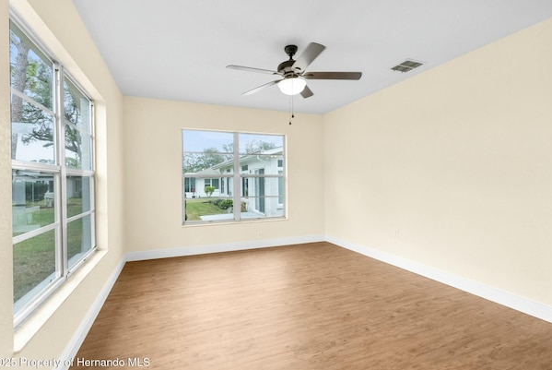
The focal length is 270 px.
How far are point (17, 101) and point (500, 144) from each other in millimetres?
4273

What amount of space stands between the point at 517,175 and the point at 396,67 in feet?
6.30

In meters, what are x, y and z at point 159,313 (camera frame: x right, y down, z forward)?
(-1.22, 1.34, 2.80)

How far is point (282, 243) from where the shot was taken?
5.69 meters

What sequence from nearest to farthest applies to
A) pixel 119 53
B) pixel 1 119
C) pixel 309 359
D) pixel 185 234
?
pixel 1 119
pixel 309 359
pixel 119 53
pixel 185 234

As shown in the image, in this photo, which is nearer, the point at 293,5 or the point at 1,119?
the point at 1,119

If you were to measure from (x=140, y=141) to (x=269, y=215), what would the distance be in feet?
9.49

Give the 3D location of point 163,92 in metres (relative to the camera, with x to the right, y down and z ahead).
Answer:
(-1.88, -1.54, 4.43)

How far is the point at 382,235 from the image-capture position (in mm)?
4530

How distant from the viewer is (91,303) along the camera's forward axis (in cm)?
261

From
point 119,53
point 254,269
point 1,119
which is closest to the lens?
point 1,119

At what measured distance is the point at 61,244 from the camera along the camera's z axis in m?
2.14

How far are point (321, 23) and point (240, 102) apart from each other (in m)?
2.71

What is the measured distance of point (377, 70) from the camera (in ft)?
12.0

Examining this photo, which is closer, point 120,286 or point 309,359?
point 309,359

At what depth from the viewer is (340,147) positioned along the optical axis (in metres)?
5.54

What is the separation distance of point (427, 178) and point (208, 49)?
335 centimetres

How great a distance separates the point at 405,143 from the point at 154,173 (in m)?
4.30

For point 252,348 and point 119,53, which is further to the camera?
point 119,53

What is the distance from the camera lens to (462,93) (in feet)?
10.7

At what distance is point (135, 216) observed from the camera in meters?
4.69

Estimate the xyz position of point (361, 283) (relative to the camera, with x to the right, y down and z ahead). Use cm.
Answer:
(115, 132, 355)

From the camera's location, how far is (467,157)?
10.6ft
